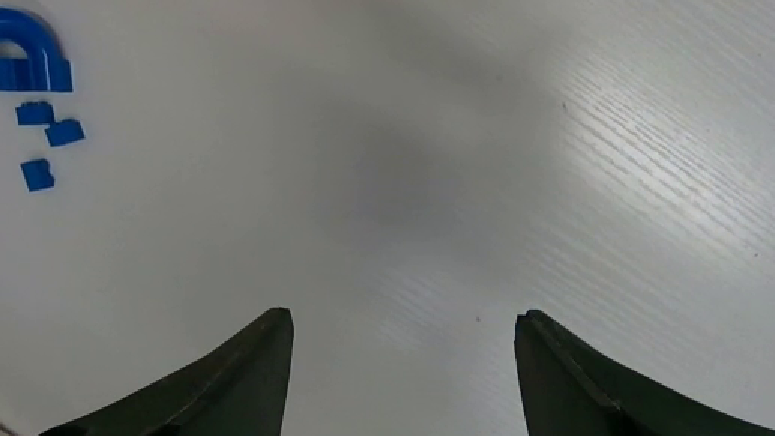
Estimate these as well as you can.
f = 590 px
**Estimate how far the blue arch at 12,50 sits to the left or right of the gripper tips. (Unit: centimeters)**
Looks like 19.9 cm to the left.

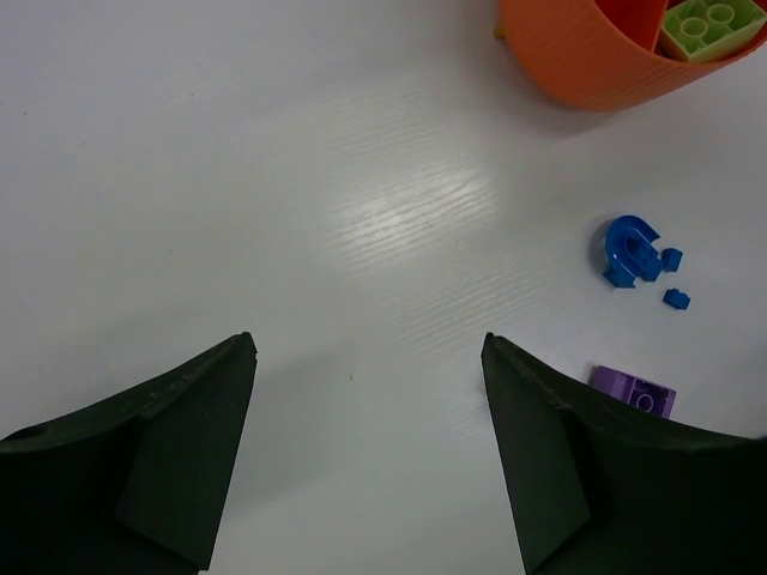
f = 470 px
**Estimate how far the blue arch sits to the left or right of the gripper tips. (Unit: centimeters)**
Looks like 17.8 cm to the right.

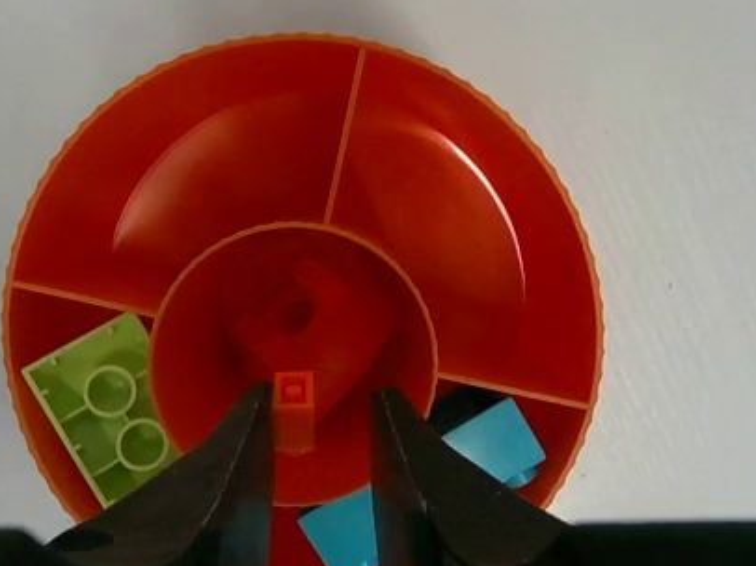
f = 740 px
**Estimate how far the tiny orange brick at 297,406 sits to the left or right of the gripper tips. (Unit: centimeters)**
Looks like 0.5 cm to the left.

